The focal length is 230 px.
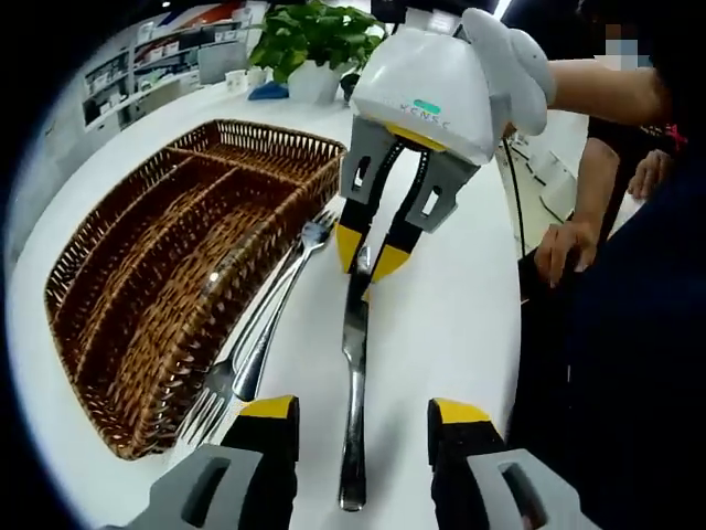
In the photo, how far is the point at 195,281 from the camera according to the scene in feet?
0.521

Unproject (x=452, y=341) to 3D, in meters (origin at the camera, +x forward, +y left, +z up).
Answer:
(0.195, -0.077, -0.049)

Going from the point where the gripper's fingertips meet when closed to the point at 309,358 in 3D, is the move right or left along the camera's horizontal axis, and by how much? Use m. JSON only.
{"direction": "left", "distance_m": 0.039}

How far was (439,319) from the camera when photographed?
8.01 inches

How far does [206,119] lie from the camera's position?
32.9 centimetres

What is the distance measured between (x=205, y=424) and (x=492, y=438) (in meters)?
0.171

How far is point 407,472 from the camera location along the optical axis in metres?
0.130

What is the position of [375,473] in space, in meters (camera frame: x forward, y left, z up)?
(0.126, -0.006, -0.131)

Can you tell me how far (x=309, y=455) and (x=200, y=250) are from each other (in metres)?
0.193

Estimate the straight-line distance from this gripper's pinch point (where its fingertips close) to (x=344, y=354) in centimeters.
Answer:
4.5

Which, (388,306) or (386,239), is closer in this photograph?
(386,239)

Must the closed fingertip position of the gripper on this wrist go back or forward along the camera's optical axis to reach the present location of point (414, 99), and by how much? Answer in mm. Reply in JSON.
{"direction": "back", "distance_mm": 64}

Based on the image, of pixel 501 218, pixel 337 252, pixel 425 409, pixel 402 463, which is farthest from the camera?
pixel 501 218

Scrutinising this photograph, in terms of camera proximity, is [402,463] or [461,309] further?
[461,309]

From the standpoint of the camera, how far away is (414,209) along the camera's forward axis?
0.495 feet

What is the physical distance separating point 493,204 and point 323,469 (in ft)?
1.436

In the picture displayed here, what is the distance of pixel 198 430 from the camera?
10.8 centimetres

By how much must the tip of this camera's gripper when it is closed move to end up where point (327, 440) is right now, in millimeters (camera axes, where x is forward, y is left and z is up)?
(8, 25, -53)

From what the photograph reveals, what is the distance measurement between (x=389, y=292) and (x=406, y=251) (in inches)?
1.87

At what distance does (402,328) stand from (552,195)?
9.826 feet

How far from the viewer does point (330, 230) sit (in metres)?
0.222

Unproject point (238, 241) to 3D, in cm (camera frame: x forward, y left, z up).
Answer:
(18.7, 11.7, 4.2)

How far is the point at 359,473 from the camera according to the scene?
0.123 metres

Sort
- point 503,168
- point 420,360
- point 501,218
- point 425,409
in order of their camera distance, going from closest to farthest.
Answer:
1. point 425,409
2. point 420,360
3. point 501,218
4. point 503,168

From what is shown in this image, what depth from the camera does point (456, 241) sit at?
0.266 m

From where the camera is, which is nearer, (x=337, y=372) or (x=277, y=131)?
(x=337, y=372)

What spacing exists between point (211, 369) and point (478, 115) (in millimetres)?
209
